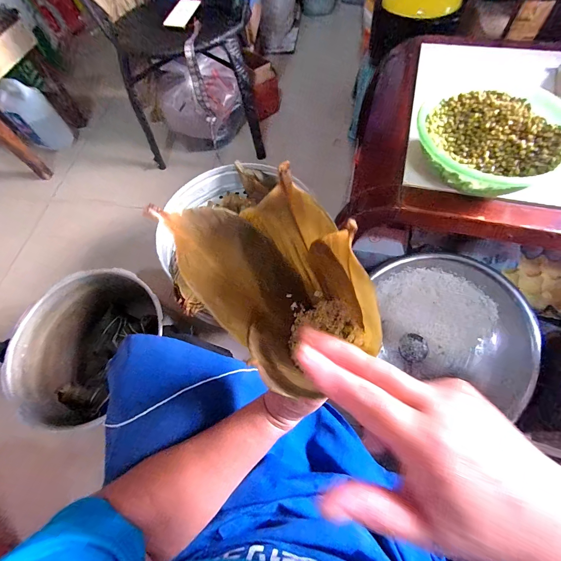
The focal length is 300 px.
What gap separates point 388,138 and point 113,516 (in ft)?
2.278

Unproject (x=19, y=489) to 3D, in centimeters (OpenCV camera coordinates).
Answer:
(-76.6, 61.1, 88.0)

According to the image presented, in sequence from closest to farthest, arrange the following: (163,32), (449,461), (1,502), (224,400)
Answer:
1. (449,461)
2. (224,400)
3. (1,502)
4. (163,32)

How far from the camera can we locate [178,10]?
90.7 cm

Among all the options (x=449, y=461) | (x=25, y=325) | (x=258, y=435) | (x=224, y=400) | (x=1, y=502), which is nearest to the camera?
(x=449, y=461)

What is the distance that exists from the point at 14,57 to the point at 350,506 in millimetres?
1527

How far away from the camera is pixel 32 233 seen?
1.067 meters

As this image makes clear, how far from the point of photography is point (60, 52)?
1.507 meters

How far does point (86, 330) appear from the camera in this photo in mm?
803

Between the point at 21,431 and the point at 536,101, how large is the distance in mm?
1452

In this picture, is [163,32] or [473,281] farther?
[163,32]

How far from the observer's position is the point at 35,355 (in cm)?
69.4

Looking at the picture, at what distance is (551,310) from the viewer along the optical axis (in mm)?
698

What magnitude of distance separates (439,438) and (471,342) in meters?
0.701

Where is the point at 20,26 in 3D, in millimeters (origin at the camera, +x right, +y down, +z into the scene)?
(-857, -835, 987)

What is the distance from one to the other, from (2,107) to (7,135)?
88 millimetres

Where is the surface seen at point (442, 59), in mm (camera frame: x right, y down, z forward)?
(331, -451, 613)

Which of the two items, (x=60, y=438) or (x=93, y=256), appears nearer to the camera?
(x=60, y=438)

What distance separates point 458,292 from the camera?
711mm

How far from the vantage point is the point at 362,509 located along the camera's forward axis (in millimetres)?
148

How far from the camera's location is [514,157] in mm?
434

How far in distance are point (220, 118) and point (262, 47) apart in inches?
24.75
